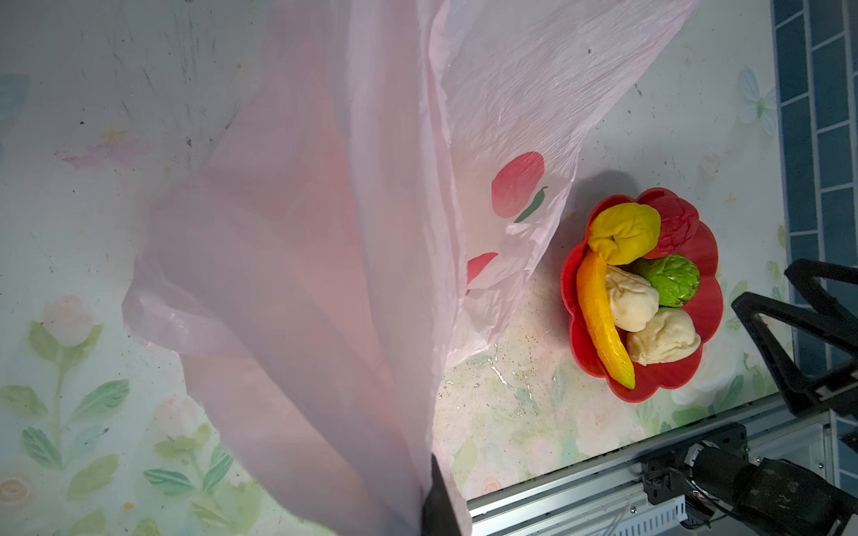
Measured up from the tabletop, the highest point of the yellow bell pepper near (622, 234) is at 3.8 in.
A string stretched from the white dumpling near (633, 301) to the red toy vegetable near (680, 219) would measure 4.1 in.
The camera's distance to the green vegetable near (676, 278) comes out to 14.6 in.
